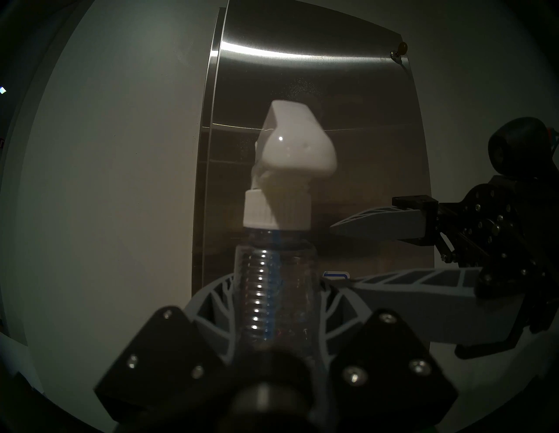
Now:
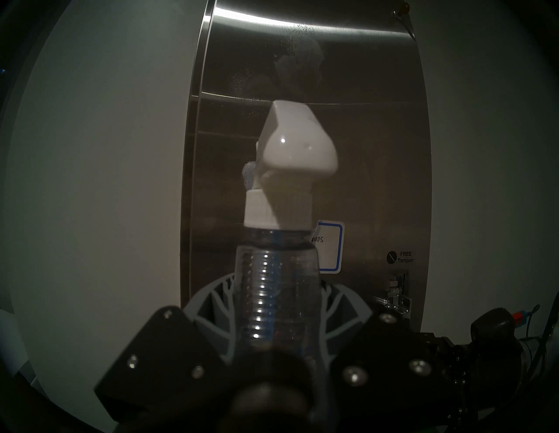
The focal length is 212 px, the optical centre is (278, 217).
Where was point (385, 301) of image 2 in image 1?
hidden
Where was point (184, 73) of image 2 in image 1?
[195, 105]
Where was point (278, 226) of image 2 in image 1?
moved
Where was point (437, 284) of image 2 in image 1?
hidden
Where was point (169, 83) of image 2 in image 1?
[181, 114]
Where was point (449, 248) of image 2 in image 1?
hidden
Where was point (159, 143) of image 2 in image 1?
[173, 171]
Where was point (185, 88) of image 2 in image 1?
[196, 119]
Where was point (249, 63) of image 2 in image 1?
[255, 96]
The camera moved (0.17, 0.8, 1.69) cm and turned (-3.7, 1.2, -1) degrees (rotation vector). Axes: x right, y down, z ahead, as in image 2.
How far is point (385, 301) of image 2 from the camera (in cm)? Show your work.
Same point in image 1: hidden, so can't triangulate
Estimated depth ≈ 25.7 cm
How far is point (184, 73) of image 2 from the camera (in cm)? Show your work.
Same point in image 1: (195, 105)
Lens distortion: too large to triangulate
Estimated depth ≈ 21.2 cm
